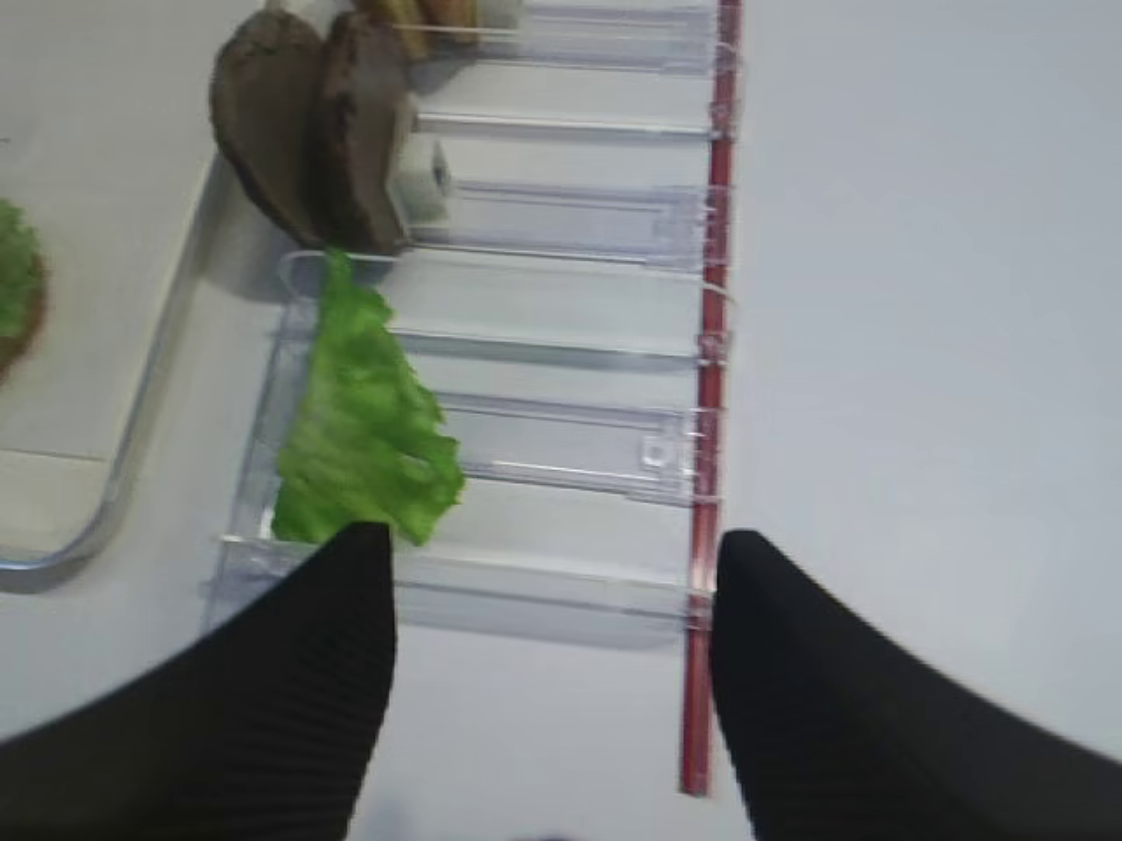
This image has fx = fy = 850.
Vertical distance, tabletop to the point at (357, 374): 8.0 cm.
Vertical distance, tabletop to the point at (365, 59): 8.2 cm.
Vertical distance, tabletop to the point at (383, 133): 5.5 cm.
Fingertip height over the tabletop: 20.2 cm.
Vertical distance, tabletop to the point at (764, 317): 0.0 cm.
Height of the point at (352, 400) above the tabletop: 7.3 cm.
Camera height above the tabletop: 32.4 cm.
